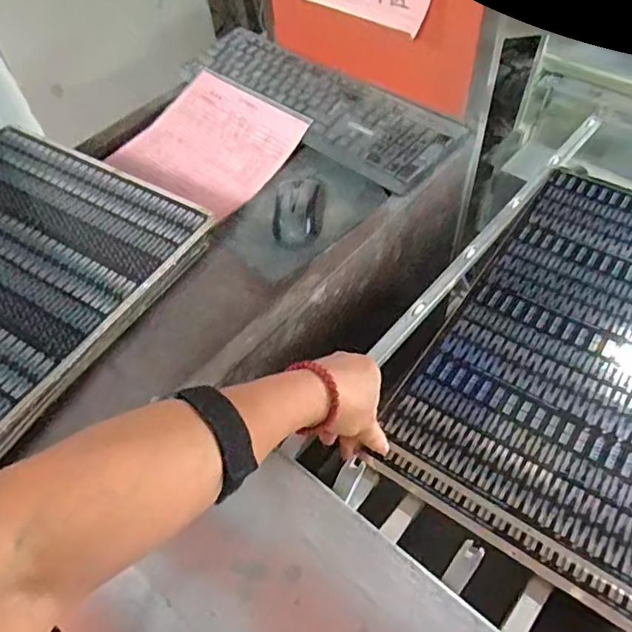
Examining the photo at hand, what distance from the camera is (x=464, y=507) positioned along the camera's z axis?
44.6cm

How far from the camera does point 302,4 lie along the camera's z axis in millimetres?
775

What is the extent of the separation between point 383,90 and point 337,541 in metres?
0.610

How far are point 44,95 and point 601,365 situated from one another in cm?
117.2

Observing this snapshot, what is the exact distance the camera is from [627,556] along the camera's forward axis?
1.347ft

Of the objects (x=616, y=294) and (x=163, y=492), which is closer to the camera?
(x=163, y=492)

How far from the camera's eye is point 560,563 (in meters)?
0.414

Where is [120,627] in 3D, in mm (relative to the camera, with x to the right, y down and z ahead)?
(-133, 212, 373)

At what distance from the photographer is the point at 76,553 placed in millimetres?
248

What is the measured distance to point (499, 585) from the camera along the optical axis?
1.378 feet

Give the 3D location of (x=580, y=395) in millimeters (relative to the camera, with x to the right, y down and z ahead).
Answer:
(239, 72, 497)

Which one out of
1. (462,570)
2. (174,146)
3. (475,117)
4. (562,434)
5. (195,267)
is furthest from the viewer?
(174,146)

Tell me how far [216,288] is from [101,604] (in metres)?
0.338

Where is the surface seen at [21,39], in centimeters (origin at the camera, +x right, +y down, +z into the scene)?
(-57.7, -54.1, 107.3)

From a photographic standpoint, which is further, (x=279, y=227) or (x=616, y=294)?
(x=279, y=227)

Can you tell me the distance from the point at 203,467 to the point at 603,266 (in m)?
0.493

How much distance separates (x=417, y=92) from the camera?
0.728 metres

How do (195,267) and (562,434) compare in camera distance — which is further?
(195,267)

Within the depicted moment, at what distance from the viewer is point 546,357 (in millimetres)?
526

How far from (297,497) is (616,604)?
9.53 inches

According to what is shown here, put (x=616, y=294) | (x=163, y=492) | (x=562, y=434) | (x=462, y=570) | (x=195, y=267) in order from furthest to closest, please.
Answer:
(x=195, y=267) > (x=616, y=294) > (x=562, y=434) > (x=462, y=570) > (x=163, y=492)

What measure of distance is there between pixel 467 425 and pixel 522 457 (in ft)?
0.167

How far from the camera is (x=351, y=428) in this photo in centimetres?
42.0
